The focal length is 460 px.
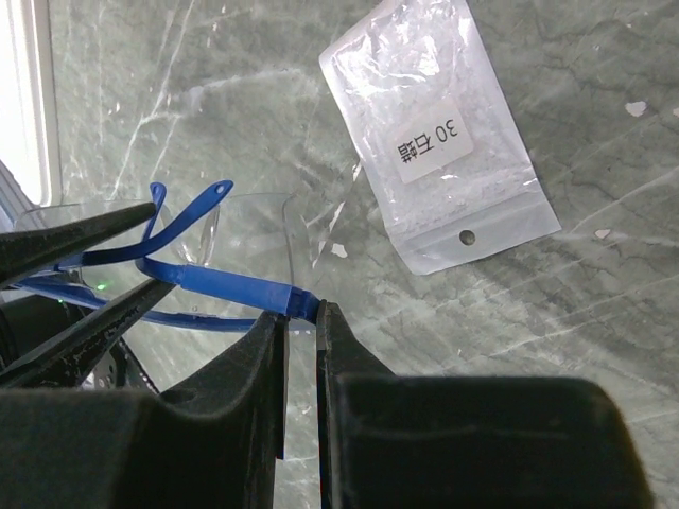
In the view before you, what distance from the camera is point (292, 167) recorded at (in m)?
0.214

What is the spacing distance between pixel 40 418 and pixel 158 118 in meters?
0.279

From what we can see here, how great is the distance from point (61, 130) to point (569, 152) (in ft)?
1.322

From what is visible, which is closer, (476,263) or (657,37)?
(657,37)

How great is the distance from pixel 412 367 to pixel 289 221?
0.090 meters

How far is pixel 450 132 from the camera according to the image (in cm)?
15.5

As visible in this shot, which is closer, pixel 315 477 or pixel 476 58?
pixel 476 58

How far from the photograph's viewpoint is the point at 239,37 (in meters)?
0.214

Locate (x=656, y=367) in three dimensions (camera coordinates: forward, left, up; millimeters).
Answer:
(137, -93, -33)

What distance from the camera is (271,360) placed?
0.099 metres

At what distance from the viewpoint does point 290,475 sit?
28.9cm

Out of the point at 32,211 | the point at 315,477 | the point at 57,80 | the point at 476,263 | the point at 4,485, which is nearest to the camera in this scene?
the point at 4,485

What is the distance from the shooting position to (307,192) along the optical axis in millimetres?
212

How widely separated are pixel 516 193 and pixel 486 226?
0.050 feet

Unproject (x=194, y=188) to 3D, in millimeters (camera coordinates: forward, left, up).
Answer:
(272, 87, 40)

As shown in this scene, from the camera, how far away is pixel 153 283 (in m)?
0.153

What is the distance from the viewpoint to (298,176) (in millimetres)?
213

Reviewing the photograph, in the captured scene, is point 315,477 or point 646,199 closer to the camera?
point 646,199

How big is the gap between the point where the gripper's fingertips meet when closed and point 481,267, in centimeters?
6.4

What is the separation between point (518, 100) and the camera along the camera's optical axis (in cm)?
14.2

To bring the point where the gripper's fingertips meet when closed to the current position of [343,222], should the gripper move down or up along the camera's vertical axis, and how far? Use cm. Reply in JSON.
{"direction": "up", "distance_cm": 3.2}

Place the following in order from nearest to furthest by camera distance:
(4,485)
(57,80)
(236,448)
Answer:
(4,485)
(236,448)
(57,80)

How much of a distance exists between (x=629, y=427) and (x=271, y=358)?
0.076 m

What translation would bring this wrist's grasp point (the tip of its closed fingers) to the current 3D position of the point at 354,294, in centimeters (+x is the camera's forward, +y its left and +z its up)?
(6.0, -1.7, 0.0)

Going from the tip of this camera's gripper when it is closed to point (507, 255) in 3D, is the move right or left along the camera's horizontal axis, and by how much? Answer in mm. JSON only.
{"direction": "right", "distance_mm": 67}

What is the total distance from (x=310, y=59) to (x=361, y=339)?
0.125 meters

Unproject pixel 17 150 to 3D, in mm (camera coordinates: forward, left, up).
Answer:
(429, 309, 100)
